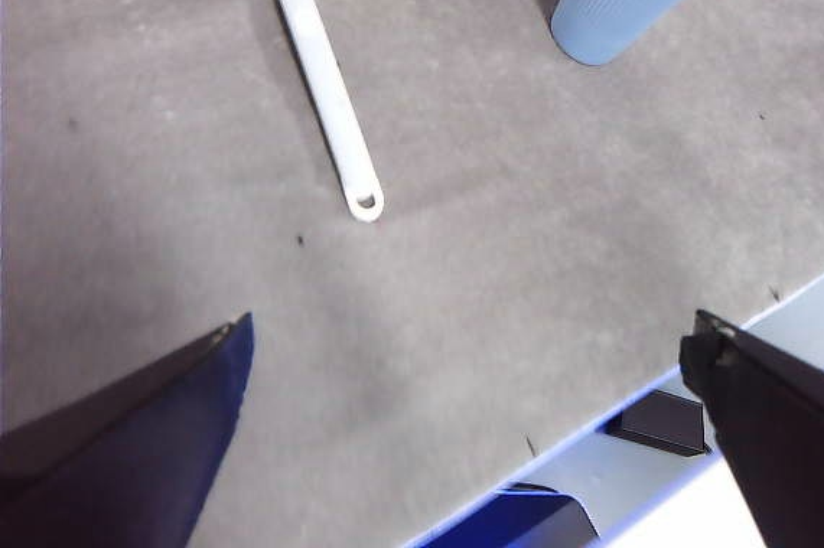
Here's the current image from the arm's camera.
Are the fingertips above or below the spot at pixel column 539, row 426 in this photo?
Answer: Above
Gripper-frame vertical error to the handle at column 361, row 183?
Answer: Down by 0.043 meters
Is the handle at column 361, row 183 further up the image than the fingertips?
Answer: Yep
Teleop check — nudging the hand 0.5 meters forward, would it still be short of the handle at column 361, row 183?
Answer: Nope
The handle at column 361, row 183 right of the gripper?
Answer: Nope
